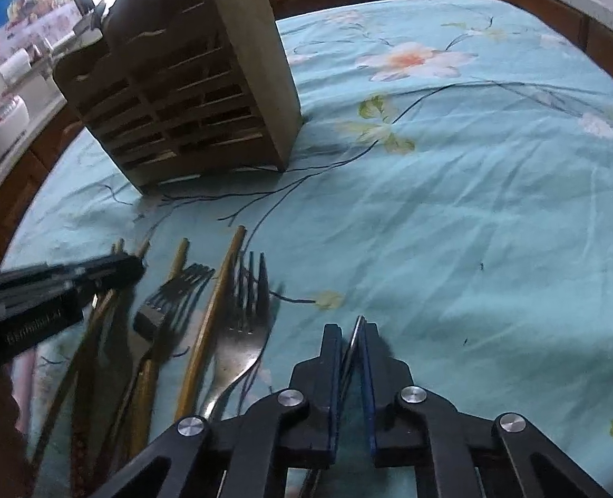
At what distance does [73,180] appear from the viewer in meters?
0.349

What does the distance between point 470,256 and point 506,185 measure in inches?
2.01

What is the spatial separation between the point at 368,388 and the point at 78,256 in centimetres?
26.8

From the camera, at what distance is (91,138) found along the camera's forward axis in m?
0.423

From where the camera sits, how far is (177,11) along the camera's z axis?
0.125 meters

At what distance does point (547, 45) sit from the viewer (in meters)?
0.220

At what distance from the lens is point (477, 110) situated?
0.602ft

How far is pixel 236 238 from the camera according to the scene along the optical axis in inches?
7.03

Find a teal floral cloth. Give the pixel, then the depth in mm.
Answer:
(497, 204), 140 mm

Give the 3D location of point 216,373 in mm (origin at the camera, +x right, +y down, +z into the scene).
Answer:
(-42, 56, 137)

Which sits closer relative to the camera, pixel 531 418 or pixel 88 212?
pixel 531 418

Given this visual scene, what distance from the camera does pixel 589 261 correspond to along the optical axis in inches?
4.16

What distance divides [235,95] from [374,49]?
0.638 feet

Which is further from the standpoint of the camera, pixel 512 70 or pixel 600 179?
pixel 512 70

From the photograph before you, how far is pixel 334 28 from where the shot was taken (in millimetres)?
349

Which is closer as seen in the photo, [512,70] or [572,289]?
[572,289]

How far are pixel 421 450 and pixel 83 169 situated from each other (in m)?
0.464

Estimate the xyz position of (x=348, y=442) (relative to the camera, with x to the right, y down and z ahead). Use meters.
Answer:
(0.013, 0.071, 0.103)
